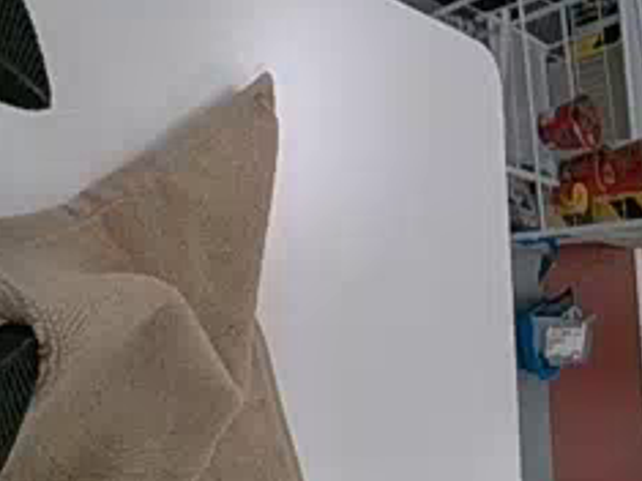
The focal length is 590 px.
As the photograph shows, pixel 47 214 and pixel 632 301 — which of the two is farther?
pixel 632 301

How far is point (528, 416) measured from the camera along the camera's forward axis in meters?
2.123

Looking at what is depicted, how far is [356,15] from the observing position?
480 millimetres

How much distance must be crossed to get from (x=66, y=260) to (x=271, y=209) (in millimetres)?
152

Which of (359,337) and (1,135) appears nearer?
(1,135)

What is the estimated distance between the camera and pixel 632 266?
9.407ft

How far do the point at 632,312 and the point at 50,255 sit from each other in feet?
9.744

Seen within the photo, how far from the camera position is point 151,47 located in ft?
1.147

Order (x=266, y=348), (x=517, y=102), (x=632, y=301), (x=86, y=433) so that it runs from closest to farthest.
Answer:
(x=86, y=433) → (x=266, y=348) → (x=517, y=102) → (x=632, y=301)

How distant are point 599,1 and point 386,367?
2148mm

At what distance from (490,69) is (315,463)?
419mm

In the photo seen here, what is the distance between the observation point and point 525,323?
207.7 centimetres

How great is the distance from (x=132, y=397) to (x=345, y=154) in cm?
24.6

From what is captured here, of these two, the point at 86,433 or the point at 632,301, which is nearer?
the point at 86,433

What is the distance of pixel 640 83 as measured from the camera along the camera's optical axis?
1832 mm

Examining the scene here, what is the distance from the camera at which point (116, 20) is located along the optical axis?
1.099 feet

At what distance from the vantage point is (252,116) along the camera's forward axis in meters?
0.372

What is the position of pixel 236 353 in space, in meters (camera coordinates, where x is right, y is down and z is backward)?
(-0.051, 0.067, -0.353)

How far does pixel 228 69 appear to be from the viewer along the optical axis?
38.8cm

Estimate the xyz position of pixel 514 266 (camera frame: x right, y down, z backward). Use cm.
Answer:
(66.8, 8.8, -213.3)

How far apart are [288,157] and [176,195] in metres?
0.107

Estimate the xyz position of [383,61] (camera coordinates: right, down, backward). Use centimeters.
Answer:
(5.2, -15.1, -49.7)

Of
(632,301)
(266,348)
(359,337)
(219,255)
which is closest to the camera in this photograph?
(219,255)
